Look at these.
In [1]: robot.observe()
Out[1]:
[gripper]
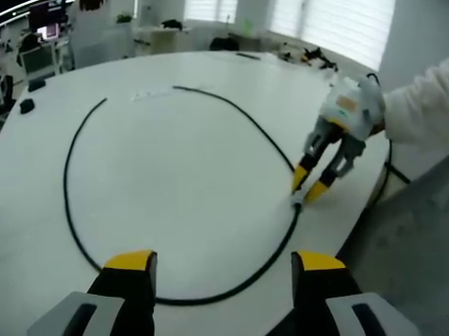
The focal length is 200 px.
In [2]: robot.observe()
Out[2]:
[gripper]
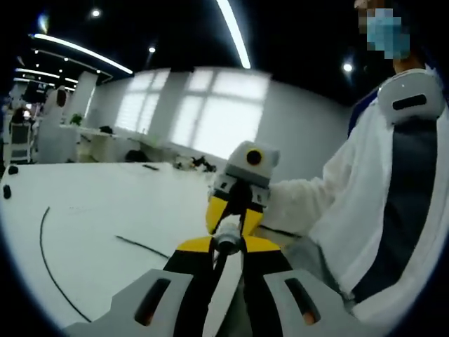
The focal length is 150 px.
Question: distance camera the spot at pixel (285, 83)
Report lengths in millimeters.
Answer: 2175 mm

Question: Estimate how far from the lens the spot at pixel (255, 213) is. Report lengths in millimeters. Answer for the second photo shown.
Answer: 166 mm

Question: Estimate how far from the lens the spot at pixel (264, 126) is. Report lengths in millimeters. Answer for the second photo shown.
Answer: 2343 mm

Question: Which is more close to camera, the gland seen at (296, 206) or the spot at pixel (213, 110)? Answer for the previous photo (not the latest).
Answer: the gland seen at (296, 206)

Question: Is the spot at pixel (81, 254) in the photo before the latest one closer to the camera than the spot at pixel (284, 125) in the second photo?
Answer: yes

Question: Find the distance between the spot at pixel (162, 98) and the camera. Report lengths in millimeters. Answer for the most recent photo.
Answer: 2788 mm

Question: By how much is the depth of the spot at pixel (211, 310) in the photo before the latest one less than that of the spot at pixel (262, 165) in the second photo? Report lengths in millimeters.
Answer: 58 mm

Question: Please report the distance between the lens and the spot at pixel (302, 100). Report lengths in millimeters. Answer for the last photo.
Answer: 2127 mm

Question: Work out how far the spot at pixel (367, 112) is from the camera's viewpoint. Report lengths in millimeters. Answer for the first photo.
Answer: 187 mm

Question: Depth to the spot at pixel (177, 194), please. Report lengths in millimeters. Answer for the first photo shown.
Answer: 290 mm

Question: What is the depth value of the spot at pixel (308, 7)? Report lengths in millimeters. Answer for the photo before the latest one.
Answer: 1763 mm

